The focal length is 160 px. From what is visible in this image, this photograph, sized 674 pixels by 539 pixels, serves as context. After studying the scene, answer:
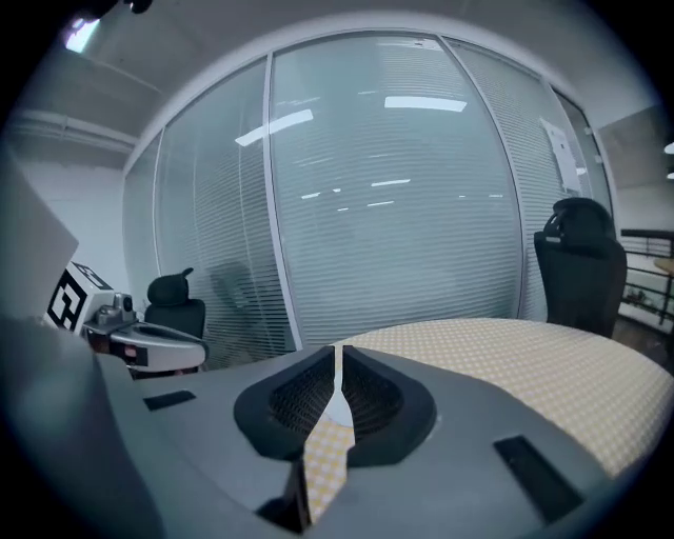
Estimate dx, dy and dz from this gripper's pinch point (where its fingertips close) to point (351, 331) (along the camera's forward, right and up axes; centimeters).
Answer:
(53.0, 6.0, -20.9)

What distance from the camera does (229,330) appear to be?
76.3 cm

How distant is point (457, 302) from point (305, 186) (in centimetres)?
76.7

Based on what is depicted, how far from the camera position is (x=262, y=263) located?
0.664 m

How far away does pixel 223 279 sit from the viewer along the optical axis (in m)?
0.714

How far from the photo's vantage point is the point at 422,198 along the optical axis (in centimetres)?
52.0

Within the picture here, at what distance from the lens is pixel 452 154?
47.0 cm

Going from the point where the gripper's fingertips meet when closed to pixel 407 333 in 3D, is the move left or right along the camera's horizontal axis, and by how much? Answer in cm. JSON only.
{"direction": "right", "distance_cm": 21.8}

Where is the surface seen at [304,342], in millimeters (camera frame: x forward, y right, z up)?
(680, -153, -339)

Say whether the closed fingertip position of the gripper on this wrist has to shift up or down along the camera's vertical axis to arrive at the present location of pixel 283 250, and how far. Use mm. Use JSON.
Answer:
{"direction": "up", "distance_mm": 129}

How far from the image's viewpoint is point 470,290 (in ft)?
1.763

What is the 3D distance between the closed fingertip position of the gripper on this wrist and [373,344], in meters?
0.373

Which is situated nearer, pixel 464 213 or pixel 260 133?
pixel 464 213

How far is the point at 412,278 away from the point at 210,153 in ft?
3.939

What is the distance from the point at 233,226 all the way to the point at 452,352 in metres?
0.939

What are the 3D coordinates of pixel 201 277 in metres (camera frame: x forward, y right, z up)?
(0.742, -0.777, -0.051)

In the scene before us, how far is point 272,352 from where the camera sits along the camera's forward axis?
735 mm

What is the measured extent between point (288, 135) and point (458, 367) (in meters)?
0.970

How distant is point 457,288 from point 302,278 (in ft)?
2.058

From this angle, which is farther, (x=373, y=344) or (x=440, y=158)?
(x=440, y=158)

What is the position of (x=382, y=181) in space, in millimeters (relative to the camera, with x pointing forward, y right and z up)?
(534, 163, 321)

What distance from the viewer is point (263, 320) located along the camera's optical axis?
27.97 inches

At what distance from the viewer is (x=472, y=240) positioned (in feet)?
1.672

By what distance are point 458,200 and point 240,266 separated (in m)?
0.975

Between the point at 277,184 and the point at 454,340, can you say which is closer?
the point at 454,340

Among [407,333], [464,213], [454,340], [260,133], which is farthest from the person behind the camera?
[260,133]

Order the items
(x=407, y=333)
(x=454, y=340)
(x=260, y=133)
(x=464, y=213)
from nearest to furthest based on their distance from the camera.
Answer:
(x=454, y=340), (x=407, y=333), (x=464, y=213), (x=260, y=133)
